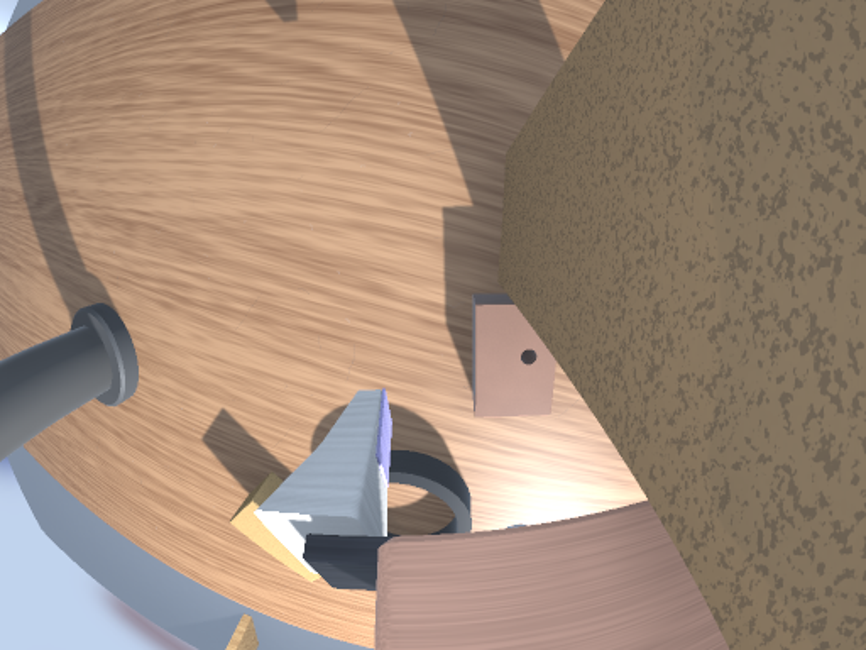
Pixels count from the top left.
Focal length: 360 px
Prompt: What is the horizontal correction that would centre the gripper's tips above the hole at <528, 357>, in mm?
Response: 19

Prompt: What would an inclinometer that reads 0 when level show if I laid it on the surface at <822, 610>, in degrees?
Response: 90

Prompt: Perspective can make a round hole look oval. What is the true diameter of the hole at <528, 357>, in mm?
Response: 8

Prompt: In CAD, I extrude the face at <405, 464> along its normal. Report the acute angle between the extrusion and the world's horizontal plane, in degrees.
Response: 1

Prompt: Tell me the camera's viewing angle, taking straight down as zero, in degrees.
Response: 15

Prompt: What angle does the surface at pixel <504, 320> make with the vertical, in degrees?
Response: 90

